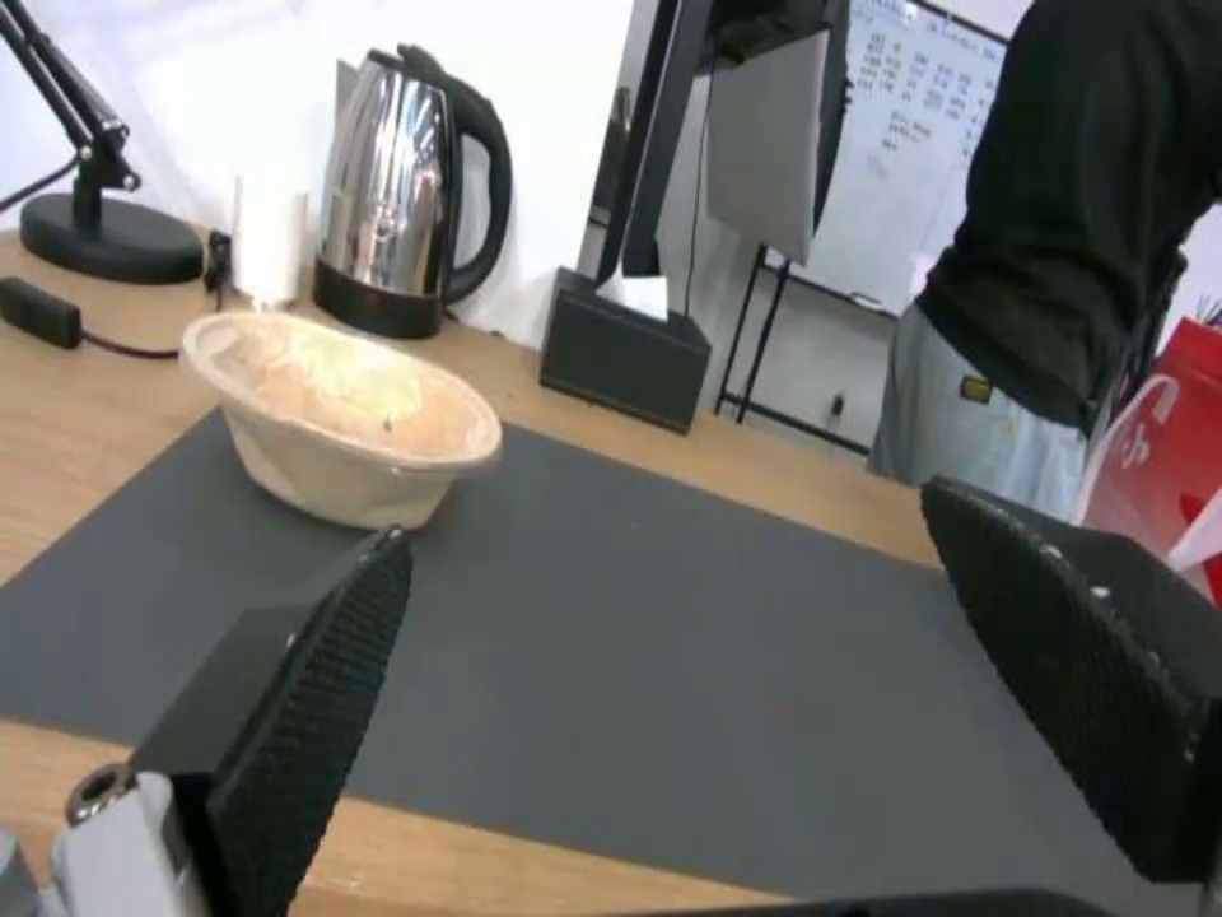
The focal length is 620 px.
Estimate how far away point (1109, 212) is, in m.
0.98
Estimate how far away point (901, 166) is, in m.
2.62
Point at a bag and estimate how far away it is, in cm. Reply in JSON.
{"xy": [1152, 485], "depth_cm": 51.8}
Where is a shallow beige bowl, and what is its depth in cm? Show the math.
Position in the image: (371, 418)
Opposite edges: (300, 509), (361, 338)
Apparent size = sqrt((361 - 300)^2 + (509 - 338)^2) = 182 px
True size: about 12.9 cm
Depth = focal length * true size / apparent size = 620 * 12.9 / 182 = 43.9 cm
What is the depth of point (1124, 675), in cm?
7.8
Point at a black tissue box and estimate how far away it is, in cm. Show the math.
Position in the image: (625, 361)
Opposite edges: (547, 325), (703, 378)
Apparent size = sqrt((703 - 547)^2 + (378 - 325)^2) = 165 px
True size: about 19.7 cm
Depth = focal length * true size / apparent size = 620 * 19.7 / 165 = 74.0 cm
